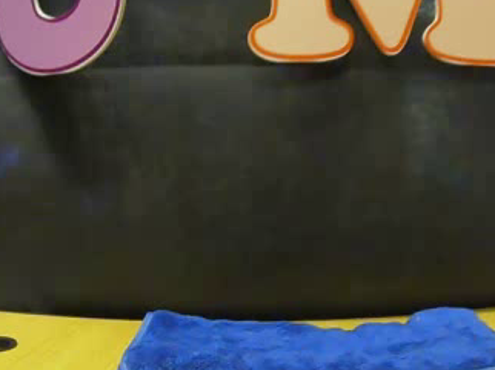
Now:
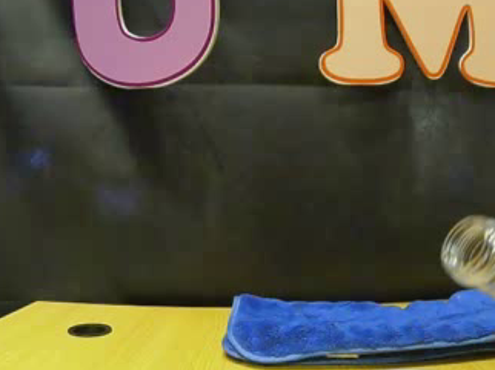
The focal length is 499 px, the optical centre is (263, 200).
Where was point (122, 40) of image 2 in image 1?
[34, 22]
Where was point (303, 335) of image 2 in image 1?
[203, 369]
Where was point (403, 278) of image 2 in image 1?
[359, 288]
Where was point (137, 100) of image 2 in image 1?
[55, 88]
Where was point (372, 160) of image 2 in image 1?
[317, 151]
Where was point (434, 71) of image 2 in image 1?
[391, 45]
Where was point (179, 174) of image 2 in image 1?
[96, 170]
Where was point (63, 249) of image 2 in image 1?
out of view
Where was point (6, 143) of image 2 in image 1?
out of view
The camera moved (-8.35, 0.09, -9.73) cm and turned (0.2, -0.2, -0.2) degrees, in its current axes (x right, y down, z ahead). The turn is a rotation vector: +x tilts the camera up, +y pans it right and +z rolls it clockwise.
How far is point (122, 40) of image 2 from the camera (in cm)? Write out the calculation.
In image 1: (34, 22)
Lens distortion: too large to triangulate
Depth by eye ≈ 63.2 cm
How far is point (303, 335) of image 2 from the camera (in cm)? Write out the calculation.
In image 1: (203, 369)
Lens distortion: too large to triangulate
Depth by eye ≈ 45.7 cm
